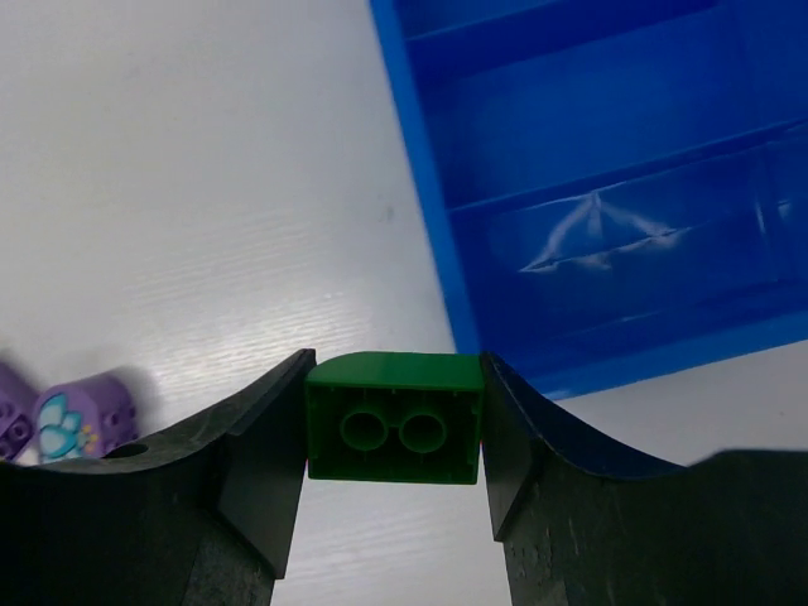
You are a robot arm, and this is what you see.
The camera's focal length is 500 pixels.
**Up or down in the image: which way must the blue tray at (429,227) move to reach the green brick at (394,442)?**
down

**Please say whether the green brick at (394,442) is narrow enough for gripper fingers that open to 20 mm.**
no

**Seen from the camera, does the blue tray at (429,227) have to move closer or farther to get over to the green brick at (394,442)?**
closer

